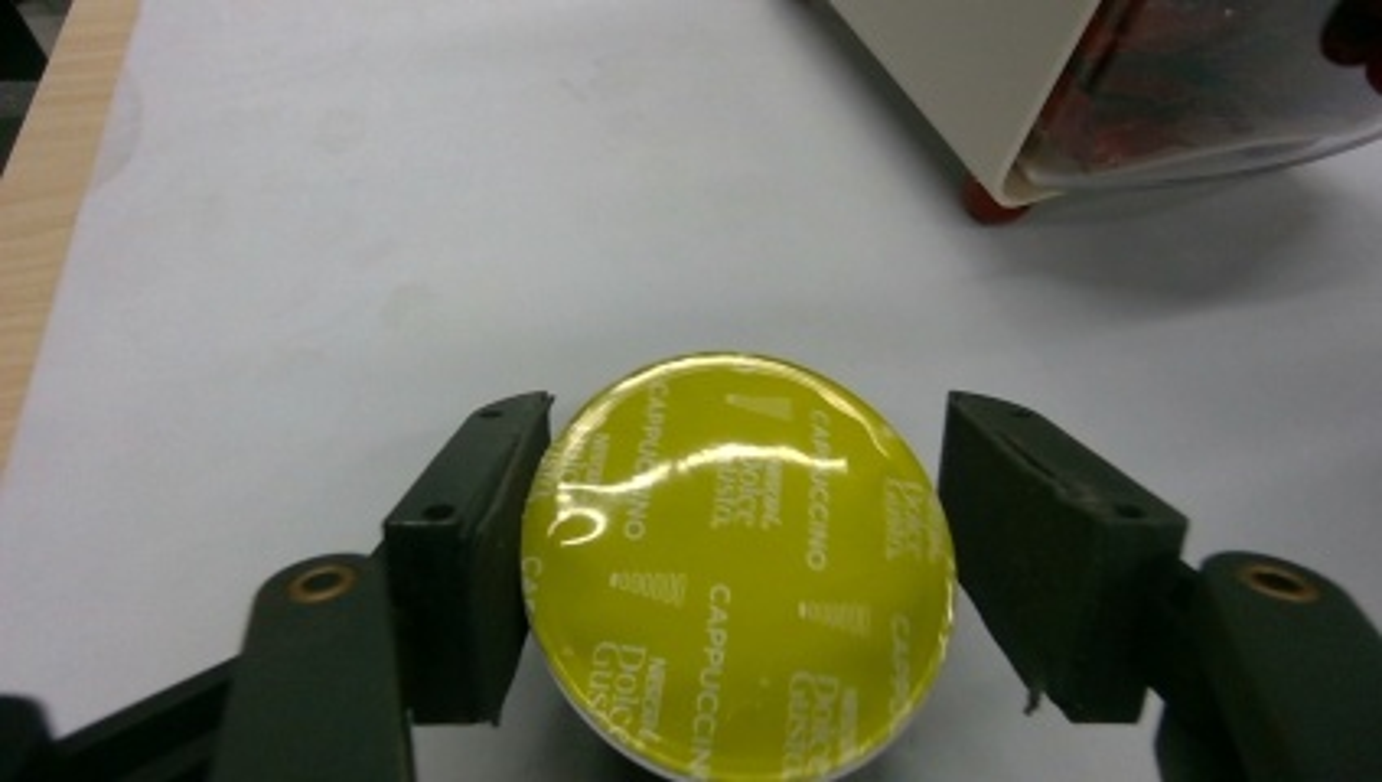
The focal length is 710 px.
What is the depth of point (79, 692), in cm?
10.3
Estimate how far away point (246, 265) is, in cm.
15.5
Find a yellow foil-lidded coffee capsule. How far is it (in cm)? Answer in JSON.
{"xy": [741, 555], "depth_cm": 8.0}
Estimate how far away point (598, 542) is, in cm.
8.0
